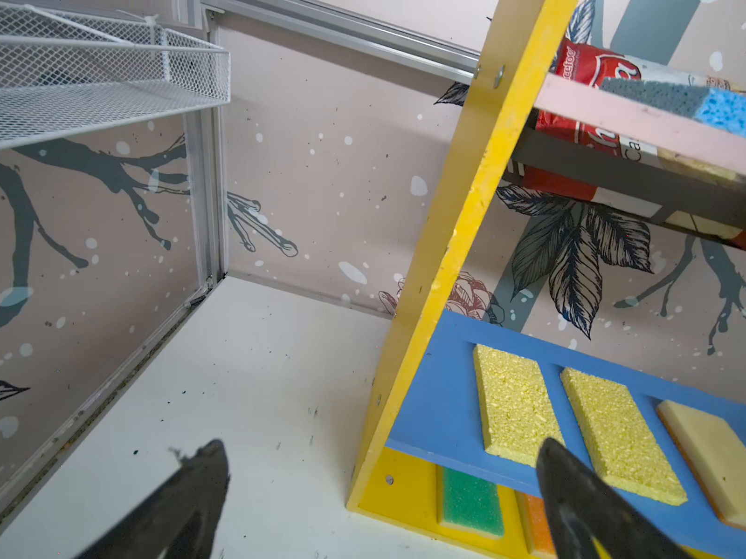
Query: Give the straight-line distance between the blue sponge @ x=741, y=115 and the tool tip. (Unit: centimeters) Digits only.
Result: 21
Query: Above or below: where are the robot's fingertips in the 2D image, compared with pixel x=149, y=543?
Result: above
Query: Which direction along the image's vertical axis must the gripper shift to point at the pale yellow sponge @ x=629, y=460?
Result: down
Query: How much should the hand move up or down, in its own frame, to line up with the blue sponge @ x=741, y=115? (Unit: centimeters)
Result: 8 up
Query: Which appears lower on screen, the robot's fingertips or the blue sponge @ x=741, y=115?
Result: the robot's fingertips
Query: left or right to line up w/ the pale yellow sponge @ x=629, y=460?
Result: right
